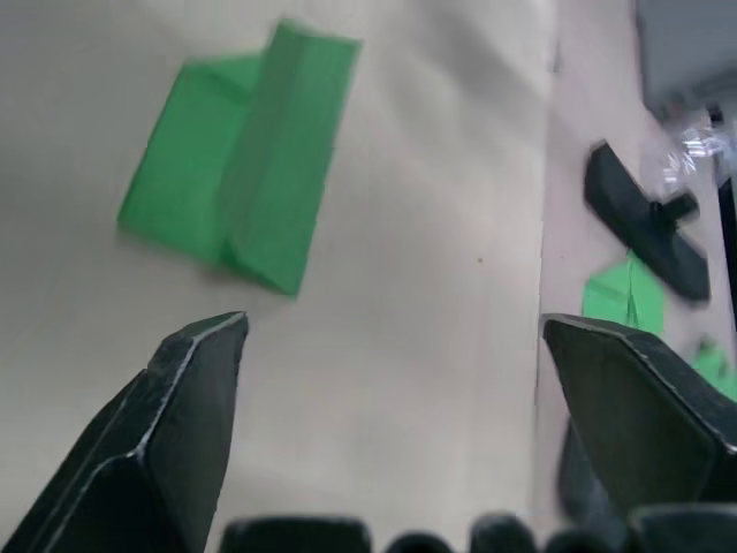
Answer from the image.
**How much distance separates the camera from the surface at (295, 203)?**
17.9 cm.

**Checking: how far is the surface at (656, 33) from my camera right now?**
44.4 cm.

**Work out how far the surface at (527, 85) is from the camera's viewpoint.**
32.1 cm.

**Determine whether the surface at (465, 172) is positioned at a distance of less than 40 cm from the camera.**
Yes.

**Any idea how far the surface at (465, 172) is from the surface at (527, 85)?**
11.7 cm.

**Report the depth value at the surface at (669, 267).**
38.4 cm.

**From where the camera is, is the surface at (549, 340) the more distant one compared to the surface at (133, 247)?**
No.

